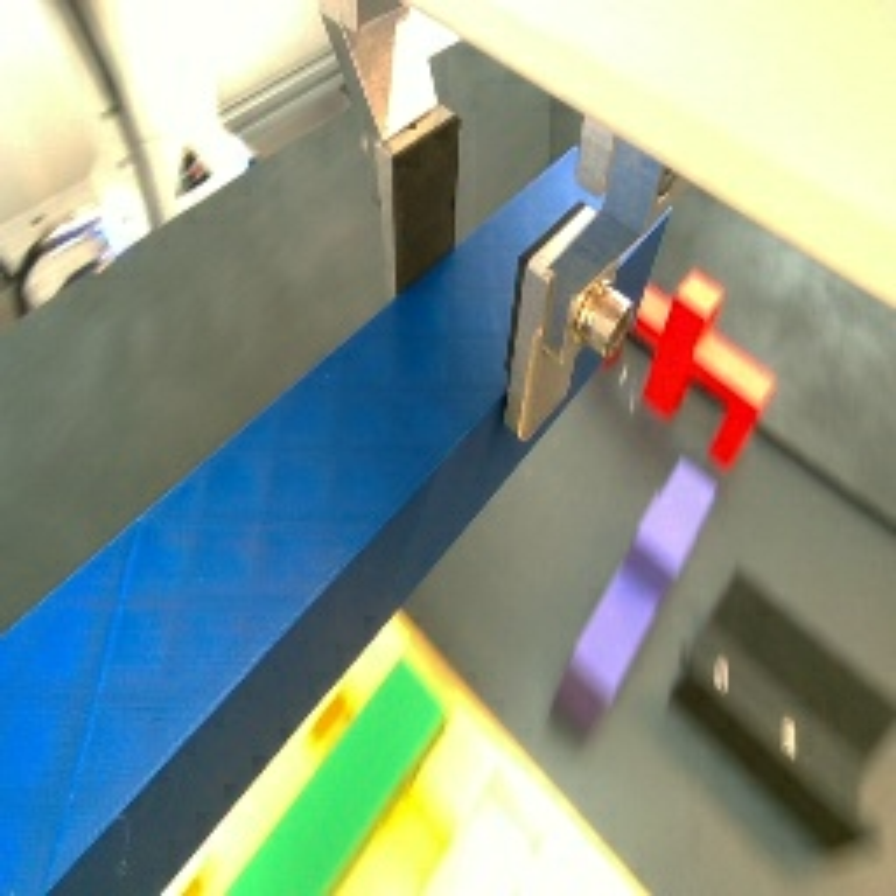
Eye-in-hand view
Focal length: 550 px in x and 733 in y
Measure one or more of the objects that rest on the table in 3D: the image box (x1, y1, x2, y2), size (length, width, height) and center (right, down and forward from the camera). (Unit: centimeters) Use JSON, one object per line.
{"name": "purple plastic block", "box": [556, 462, 714, 728], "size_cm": [16.1, 3.4, 10.0], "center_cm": [13.8, 7.4, 39.0]}

